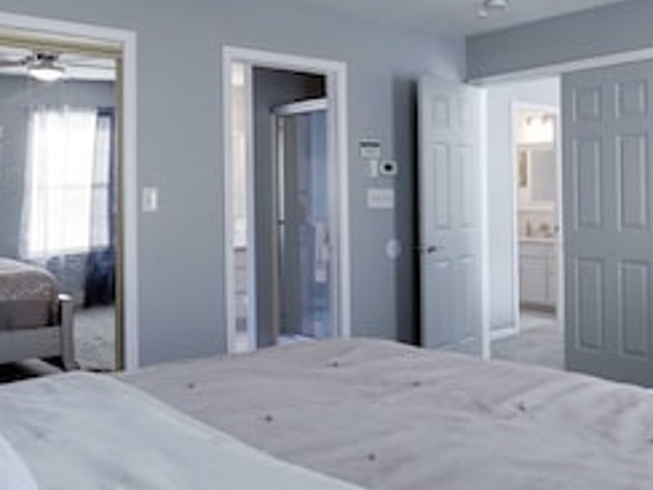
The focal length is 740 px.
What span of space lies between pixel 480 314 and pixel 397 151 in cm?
139

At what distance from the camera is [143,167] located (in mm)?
4186

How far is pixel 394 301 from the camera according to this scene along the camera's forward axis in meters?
5.16

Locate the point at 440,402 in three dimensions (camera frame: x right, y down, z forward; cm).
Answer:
(31, 41, 194)

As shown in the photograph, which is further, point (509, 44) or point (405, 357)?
point (509, 44)

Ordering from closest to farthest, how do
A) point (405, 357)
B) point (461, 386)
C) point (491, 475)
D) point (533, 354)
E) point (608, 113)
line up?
1. point (491, 475)
2. point (461, 386)
3. point (405, 357)
4. point (608, 113)
5. point (533, 354)

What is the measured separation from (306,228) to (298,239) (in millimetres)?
137

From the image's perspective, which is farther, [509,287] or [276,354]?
[509,287]

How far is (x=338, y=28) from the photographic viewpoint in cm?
482

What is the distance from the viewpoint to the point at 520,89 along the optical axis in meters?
6.62

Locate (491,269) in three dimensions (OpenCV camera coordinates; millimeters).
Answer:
(1531, 217, 6637)

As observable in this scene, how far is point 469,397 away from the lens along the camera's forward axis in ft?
6.40

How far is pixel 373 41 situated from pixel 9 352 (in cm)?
279

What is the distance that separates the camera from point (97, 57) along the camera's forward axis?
409cm

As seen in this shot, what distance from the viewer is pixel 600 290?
179 inches

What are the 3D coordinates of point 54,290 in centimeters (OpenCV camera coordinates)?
(-132, 22, 412)

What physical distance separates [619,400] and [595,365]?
9.63ft

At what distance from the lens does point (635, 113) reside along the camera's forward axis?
4.24m

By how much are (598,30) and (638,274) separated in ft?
5.14

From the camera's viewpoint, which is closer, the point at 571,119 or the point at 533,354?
the point at 571,119

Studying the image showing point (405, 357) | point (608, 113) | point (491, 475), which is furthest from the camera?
point (608, 113)

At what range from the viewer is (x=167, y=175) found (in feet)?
14.0

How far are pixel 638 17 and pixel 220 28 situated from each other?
2.48 meters
